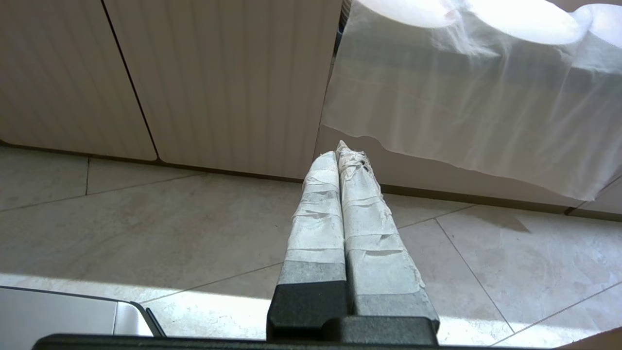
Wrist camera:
1. Could you estimate how far the spot at (58, 238) is from the camera?
About 749mm.
2. Tell me the distance from the viewpoint to the spot at (220, 241).
The spot at (220, 241) sits about 798mm away.
3. What distance separates the spot at (149, 117) from the camera?
Roughly 758mm from the viewpoint.
4. What's the extra depth of the spot at (242, 99) beyond the spot at (391, 22)?
Something like 111mm.
5. How far is the spot at (504, 260) from where the picture was taken?
Maybe 876mm.
